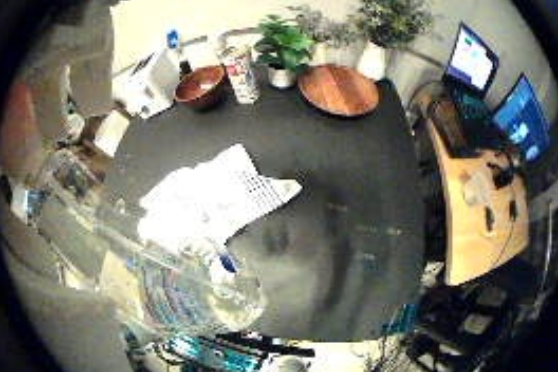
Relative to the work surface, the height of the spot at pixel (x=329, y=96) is 3.5 centimeters.
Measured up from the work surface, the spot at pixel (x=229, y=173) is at 5.2 centimeters.
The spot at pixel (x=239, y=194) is 3.4 centimeters above the work surface.
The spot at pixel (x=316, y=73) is 3.7 centimeters above the work surface.
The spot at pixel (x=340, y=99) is 3.5 centimeters above the work surface.
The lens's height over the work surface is 35.5 centimeters.
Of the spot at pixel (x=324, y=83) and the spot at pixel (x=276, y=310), the spot at pixel (x=276, y=310) is lower.
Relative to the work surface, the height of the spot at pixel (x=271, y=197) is 2.4 centimeters.
